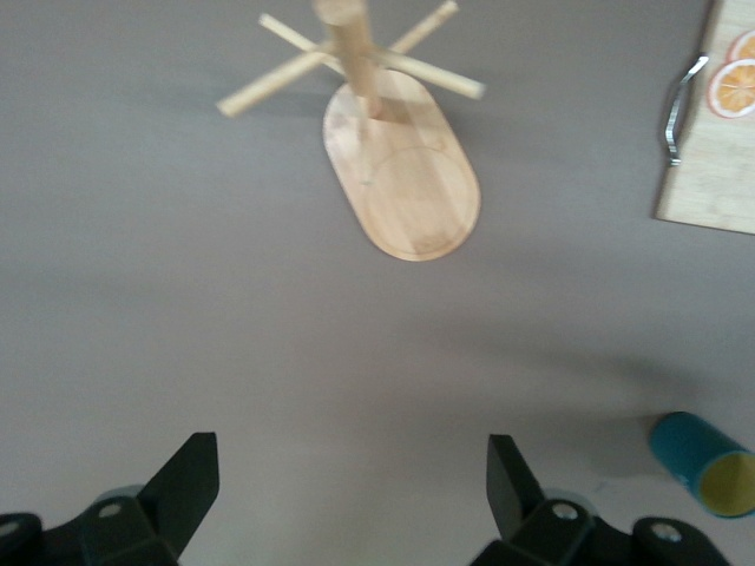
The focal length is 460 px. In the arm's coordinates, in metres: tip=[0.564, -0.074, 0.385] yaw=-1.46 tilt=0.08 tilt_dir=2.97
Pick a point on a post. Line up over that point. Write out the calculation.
Post: at (345, 20)
Spot straight below the gripper: (379, 287)
Gap right in the image ≈ -0.007 m
Gap up in the image ≈ 0.185 m
Image right, in the arm's axes = (cos(yaw), sin(yaw)) = (cos(-1.46), sin(-1.46)) = (0.111, -0.994)
Image up, in the arm's axes = (-sin(yaw), cos(yaw)) = (0.994, 0.111)
Move = gap right * image right + gap up * image up = -0.007 * (0.111, -0.994) + 0.185 * (0.994, 0.111) = (0.183, 0.027) m
Target = tip + move = (0.564, -0.074) + (0.183, 0.027) = (0.747, -0.047) m
Distance to move = sqrt(0.183^2 + 0.027^2) = 0.185 m
Lined up already (within 0.02 m)? 0.185 >= 0.02, so no
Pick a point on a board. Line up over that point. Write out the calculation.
Board: at (407, 177)
Spot straight below the gripper: (379, 287)
Gap right in the image ≈ 0.034 m
Gap up in the image ≈ 0.128 m
Image right, in the arm's axes = (cos(yaw), sin(yaw)) = (cos(-1.46), sin(-1.46)) = (0.111, -0.994)
Image up, in the arm's axes = (-sin(yaw), cos(yaw)) = (0.994, 0.111)
Move = gap right * image right + gap up * image up = 0.034 * (0.111, -0.994) + 0.128 * (0.994, 0.111) = (0.131, -0.020) m
Target = tip + move = (0.564, -0.074) + (0.131, -0.020) = (0.695, -0.094) m
Distance to move = sqrt(0.131^2 + (-0.020)^2) = 0.133 m
Lined up already (within 0.02 m)? 0.133 >= 0.02, so no
